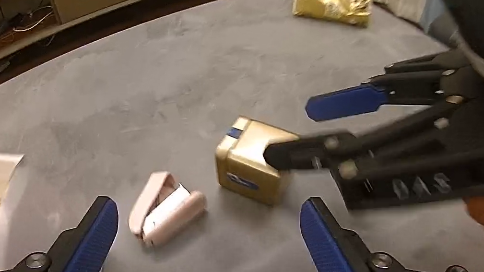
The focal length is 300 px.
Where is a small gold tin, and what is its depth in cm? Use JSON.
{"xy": [249, 169], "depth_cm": 20.7}
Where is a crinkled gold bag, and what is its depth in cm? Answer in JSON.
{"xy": [333, 1], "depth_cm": 42.5}
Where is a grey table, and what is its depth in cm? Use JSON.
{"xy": [160, 85], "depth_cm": 35.7}
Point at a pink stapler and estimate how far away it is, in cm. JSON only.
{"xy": [165, 214], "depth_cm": 20.8}
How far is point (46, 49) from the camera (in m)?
1.412
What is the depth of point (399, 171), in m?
0.082
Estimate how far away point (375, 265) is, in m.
0.070
